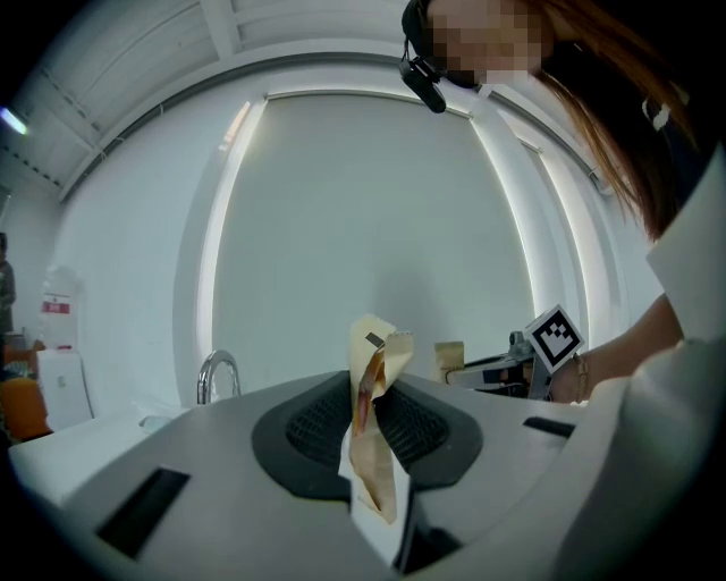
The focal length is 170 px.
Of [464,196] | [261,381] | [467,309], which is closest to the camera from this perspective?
[261,381]

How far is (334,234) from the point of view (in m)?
0.652

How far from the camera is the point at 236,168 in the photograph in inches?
25.30

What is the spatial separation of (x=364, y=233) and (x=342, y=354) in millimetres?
474

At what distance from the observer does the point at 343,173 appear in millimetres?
705

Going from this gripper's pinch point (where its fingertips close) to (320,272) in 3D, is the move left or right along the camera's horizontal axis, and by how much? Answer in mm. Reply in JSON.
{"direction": "left", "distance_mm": 167}

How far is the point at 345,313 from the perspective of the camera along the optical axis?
0.610m

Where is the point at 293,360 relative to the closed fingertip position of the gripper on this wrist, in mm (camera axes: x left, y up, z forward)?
(258, -201, 451)

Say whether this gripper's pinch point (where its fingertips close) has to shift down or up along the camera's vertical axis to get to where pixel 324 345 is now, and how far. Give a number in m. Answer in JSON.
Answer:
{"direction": "down", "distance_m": 0.147}

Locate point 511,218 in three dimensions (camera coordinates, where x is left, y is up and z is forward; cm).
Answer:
(-90.7, 43.5, 81.5)

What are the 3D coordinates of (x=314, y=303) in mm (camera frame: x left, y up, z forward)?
(175, -52, 601)

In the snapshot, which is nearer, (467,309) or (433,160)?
(467,309)

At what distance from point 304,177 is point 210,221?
1.486ft

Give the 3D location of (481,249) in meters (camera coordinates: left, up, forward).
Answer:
(-0.584, 0.198, 0.738)

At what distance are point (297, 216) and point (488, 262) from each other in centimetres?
90.4

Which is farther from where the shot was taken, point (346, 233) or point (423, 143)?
point (423, 143)

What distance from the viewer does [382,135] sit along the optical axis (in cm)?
78.1

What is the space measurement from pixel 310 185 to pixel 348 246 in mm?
347

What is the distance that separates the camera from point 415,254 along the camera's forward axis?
682 mm

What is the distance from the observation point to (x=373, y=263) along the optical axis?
0.653m

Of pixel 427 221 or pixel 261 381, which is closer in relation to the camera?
pixel 261 381

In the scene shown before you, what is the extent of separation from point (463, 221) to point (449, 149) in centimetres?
56.4

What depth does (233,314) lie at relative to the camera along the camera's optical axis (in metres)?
0.555

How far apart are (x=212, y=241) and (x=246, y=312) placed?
0.343 meters

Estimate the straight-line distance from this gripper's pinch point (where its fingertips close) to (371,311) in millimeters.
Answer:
514

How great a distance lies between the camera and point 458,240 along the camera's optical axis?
0.725 metres

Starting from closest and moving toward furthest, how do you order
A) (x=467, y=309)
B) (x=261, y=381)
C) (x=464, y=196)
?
1. (x=261, y=381)
2. (x=467, y=309)
3. (x=464, y=196)
